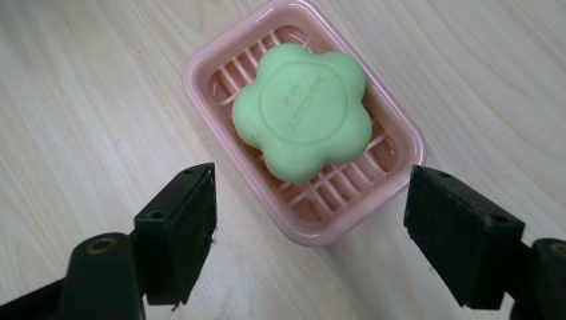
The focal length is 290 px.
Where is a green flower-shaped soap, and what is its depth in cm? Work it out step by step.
Position in the image: (303, 120)
Edge pixels: (240, 136), (364, 81)
Size in the image = √((364 - 240)² + (136 - 81)²) = 136 px
Physical size ≈ 6.3 cm
Depth = focal length · physical size / size in the image = 290 · 6.3 / 136 = 13.4 cm
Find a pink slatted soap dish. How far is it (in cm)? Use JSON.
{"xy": [200, 71], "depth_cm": 15.6}
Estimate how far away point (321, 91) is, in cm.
12.8
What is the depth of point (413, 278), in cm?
16.4
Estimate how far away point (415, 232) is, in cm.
9.0
